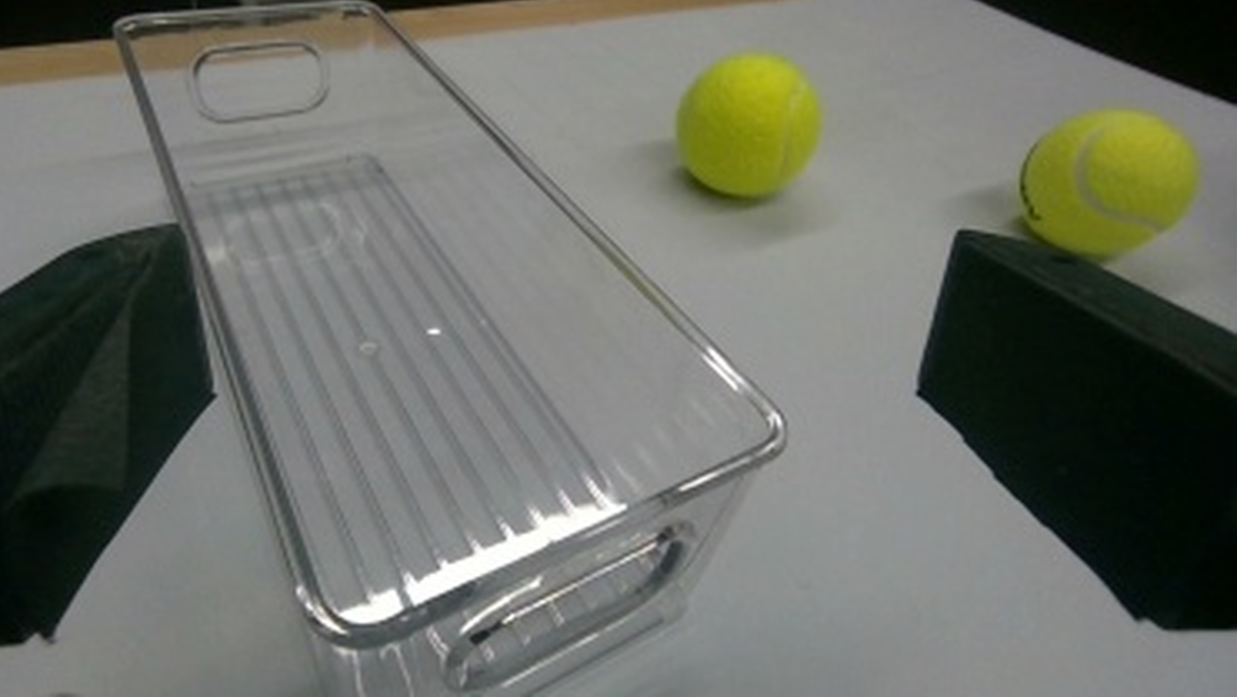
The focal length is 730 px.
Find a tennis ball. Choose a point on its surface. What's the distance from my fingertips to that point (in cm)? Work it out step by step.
Where the fingertips would meet: pixel (562, 265), depth: about 10.8 cm
Tennis ball: pixel (1111, 171), depth: about 31.3 cm
Ahead = object depth - fingertip depth = 31.3 - 10.8 = 20.5 cm
Right of the fingertips: about 24.9 cm
Down from the fingertips: about -5.0 cm
Total distance = sqrt(ahead^2 + right^2 + down^2) = sqrt(20.5^2 + 24.9^2 + (-5.0)^2) = 32.6 cm
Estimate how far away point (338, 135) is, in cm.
33.7
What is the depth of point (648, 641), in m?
0.187
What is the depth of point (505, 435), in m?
0.231
